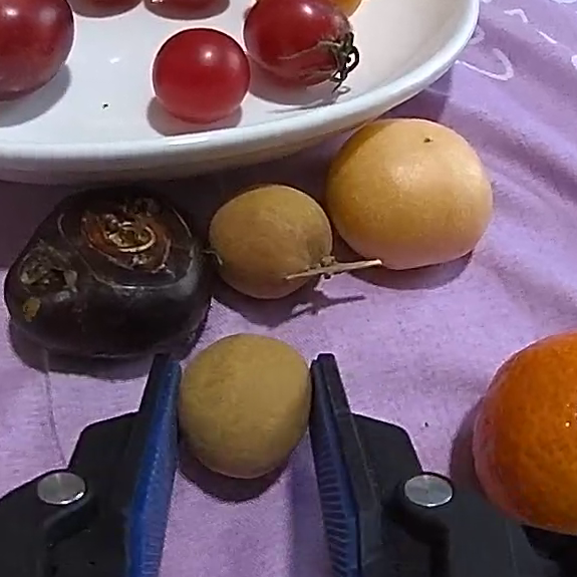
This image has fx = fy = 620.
Input: In image coordinates where y increases downward, which object has the bigger y value: the stemmed tan fruit located at (267,241) or the small round tan fruit located at (244,416)?
(A) the stemmed tan fruit
(B) the small round tan fruit
Output: (B) the small round tan fruit
Input: To shift a zoomed-in viewing window from the pale yellow fruit located at (407,191) over to the stemmed tan fruit located at (267,241), would the window move right or left?
(A) left
(B) right
Output: (A) left
Input: After rotating the picture a whole turn, is the dark brown fruit located at (108,276) on the left or right of the pale yellow fruit located at (407,191)?
(A) right
(B) left
Output: (B) left
Input: To tow the dark brown fruit located at (108,276) over to the stemmed tan fruit located at (267,241), which way should the robot drag it, right or left?
(A) right
(B) left
Output: (A) right
Input: In a NumPy image array indexed as img[row, col] with row 0 at the top, is the row index of the dark brown fruit located at (108,276) larger than that of the small round tan fruit located at (244,416)?
(A) no
(B) yes
Output: (A) no
